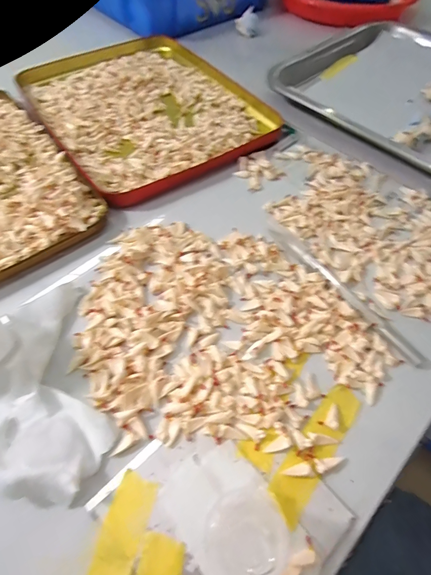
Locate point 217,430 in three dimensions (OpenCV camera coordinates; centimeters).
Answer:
(0.1, 7.9, 18.3)

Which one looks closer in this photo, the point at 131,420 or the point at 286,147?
the point at 131,420

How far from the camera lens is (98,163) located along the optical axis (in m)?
0.30

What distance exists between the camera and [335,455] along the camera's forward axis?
184 mm

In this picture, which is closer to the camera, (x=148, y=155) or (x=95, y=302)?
(x=95, y=302)

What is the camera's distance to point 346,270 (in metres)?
0.25

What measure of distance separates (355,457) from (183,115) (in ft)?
1.11

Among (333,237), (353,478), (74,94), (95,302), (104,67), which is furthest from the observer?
(104,67)

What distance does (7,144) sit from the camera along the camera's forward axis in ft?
1.01

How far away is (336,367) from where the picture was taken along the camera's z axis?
8.13 inches

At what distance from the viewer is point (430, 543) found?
0.30m

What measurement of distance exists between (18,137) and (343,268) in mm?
310

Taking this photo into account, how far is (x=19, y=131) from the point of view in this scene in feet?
1.02

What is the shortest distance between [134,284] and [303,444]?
0.483 ft

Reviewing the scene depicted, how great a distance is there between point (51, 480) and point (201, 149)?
272 mm

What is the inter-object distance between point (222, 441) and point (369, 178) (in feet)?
0.86

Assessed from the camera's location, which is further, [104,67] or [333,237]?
[104,67]

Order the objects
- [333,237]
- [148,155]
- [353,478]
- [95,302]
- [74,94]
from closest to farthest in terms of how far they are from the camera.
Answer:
1. [353,478]
2. [95,302]
3. [333,237]
4. [148,155]
5. [74,94]

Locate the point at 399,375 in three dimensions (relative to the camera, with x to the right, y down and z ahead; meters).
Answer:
(0.116, 0.055, 0.210)

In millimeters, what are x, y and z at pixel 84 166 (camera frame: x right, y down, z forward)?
(-117, -107, 297)

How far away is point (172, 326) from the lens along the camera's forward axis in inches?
8.67

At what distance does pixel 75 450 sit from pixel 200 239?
0.534 feet

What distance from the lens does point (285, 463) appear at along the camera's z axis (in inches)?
6.99
